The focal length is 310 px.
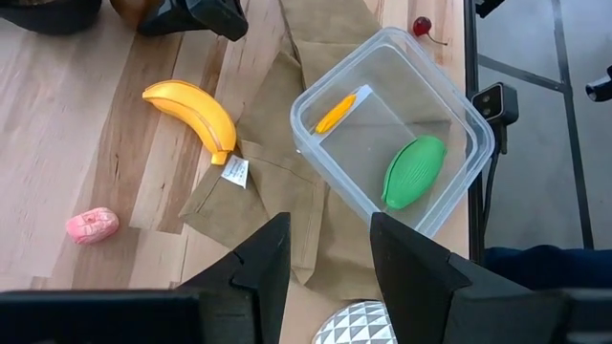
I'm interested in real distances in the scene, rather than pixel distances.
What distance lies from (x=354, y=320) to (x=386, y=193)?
12.6 cm

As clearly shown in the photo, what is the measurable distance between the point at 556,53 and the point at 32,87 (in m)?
2.613

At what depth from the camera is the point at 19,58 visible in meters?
0.274

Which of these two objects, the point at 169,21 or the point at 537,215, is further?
the point at 537,215

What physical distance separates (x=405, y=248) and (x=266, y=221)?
0.234 m

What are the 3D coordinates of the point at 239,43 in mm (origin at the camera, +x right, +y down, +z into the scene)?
(-76, -145, 341)

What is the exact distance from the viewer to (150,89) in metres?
0.281

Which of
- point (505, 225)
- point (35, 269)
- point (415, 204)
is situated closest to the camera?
point (35, 269)

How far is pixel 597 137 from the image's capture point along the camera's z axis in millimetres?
1884

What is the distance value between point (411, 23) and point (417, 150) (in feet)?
0.694

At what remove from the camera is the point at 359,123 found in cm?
35.5

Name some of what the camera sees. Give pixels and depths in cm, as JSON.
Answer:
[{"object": "brown paper bag", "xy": [277, 191], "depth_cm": 29.5}]

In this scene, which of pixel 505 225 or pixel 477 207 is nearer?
pixel 477 207

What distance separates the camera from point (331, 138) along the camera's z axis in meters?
0.340

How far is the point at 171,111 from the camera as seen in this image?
28.7 centimetres

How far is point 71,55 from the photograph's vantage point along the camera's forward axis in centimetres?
28.7

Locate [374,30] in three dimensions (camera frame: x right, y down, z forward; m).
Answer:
(0.085, -0.185, 0.395)

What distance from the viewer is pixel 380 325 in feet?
0.818
